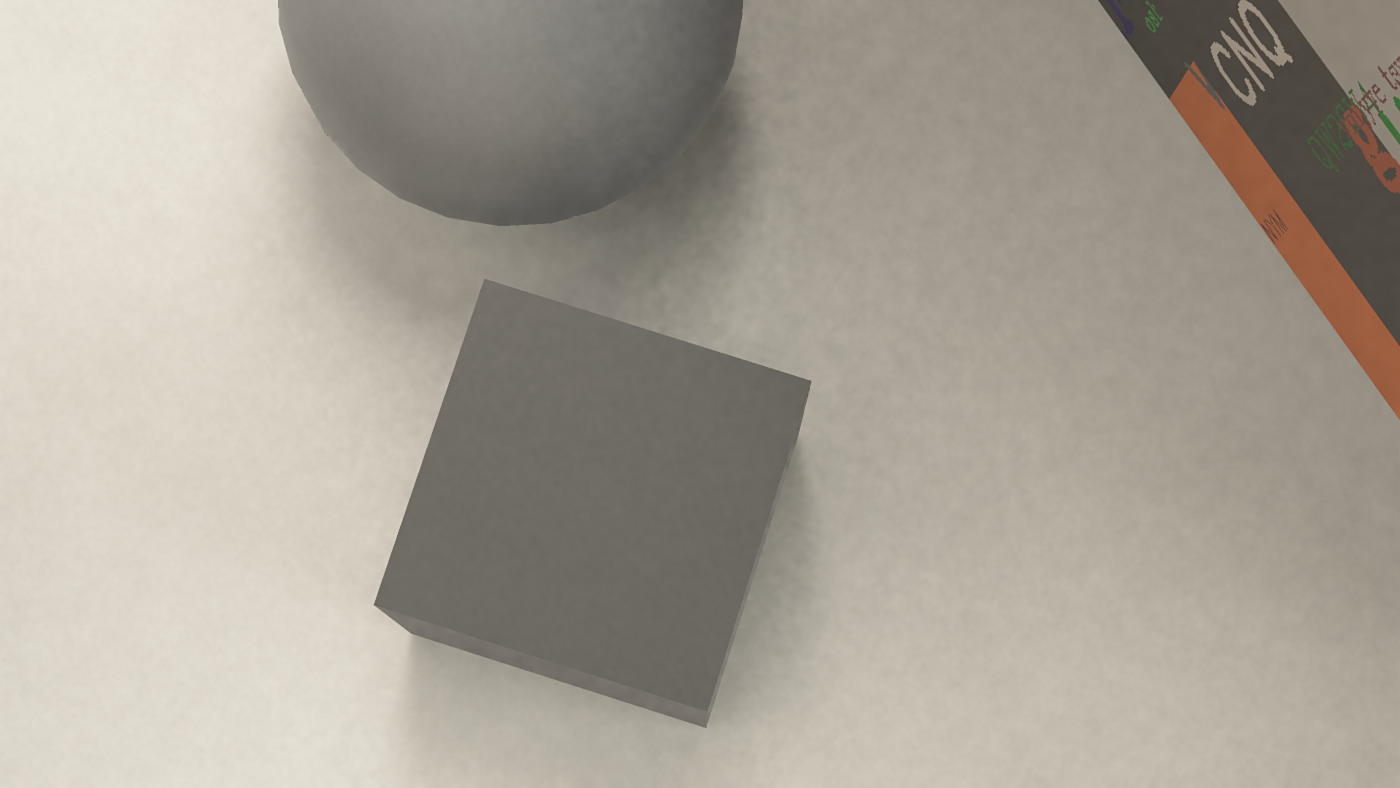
1. What's the difference between how far pixel (50,117) is and how far pixel (481,517) is from the camera?
approx. 4.9 cm
2. Please tell me the depth of pixel (1263,159) as seen from the camera.
approx. 32.8 cm
3. Please identify which of the block at pixel (593,502) and pixel (1067,133) is nearest the camera.
the block at pixel (593,502)
4. In terms of depth, which comes first from the camera: pixel (1020,375) or pixel (499,10)?
pixel (499,10)
5. Any idea how far pixel (499,10) is from the block at pixel (593,502)?
approx. 5.6 cm
6. How far away does pixel (763,524) sit from the point where this was shot?
approx. 29.8 cm
